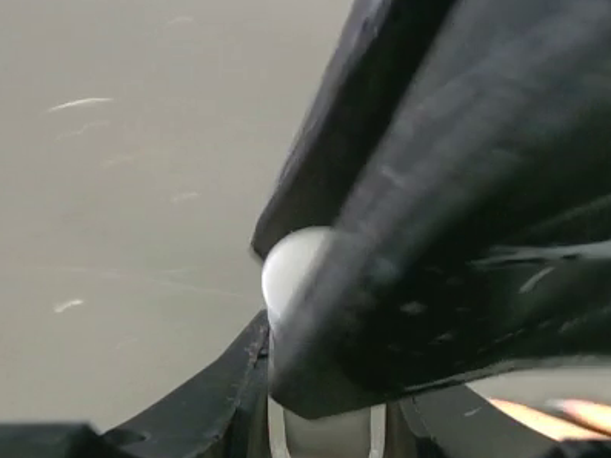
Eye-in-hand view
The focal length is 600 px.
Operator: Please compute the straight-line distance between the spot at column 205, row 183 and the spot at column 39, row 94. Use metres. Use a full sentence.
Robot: The distance of the spot at column 205, row 183 from the spot at column 39, row 94 is about 0.173 meters.
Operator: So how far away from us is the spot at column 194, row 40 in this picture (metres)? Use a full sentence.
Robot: Along the camera's viewing axis, the spot at column 194, row 40 is 0.534 meters out.
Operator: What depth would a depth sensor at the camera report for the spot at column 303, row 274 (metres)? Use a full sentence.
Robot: In this image, the depth of the spot at column 303, row 274 is roughly 0.083 meters.
